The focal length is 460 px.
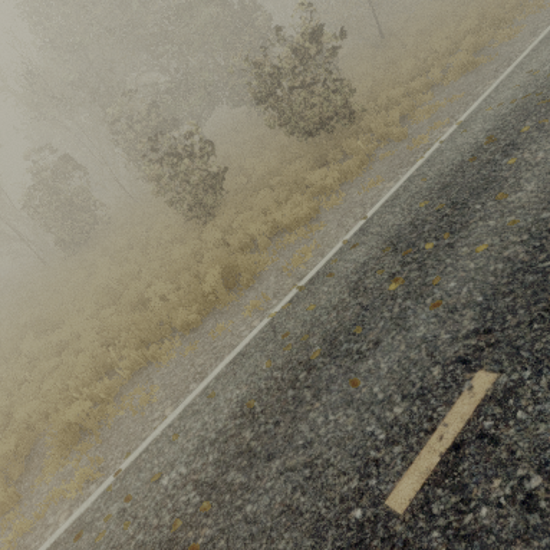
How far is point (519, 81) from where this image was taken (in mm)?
9580

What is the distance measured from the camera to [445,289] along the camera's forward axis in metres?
5.67

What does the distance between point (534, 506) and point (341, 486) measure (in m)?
1.48

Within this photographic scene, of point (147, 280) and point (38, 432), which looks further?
point (147, 280)

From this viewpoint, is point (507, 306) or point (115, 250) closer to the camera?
point (507, 306)

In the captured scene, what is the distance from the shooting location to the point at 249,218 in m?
10.8

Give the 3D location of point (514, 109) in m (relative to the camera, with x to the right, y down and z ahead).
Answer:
(4.22, -2.98, 8.59)

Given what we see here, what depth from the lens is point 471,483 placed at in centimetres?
378

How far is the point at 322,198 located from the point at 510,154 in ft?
13.7

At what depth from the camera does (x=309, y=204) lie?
10.3 metres

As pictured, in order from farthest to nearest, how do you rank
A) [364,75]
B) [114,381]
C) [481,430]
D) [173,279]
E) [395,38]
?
1. [395,38]
2. [364,75]
3. [173,279]
4. [114,381]
5. [481,430]

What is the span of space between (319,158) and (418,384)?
367 inches

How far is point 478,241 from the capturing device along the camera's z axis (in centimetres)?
606

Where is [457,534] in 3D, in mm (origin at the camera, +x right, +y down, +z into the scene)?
(1262, 1826, 3547)

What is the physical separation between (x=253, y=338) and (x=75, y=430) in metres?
3.60

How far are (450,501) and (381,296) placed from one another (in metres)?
2.87

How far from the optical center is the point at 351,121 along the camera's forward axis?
13232 millimetres

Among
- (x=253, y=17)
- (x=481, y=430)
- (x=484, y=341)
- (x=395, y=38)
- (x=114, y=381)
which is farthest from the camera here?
(x=253, y=17)

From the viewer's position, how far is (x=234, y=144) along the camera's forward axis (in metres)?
21.8

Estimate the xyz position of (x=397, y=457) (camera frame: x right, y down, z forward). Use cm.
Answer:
(103, 157, 425)

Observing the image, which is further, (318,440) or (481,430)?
(318,440)

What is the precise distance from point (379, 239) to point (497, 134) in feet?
9.45

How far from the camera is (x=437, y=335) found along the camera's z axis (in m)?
5.16
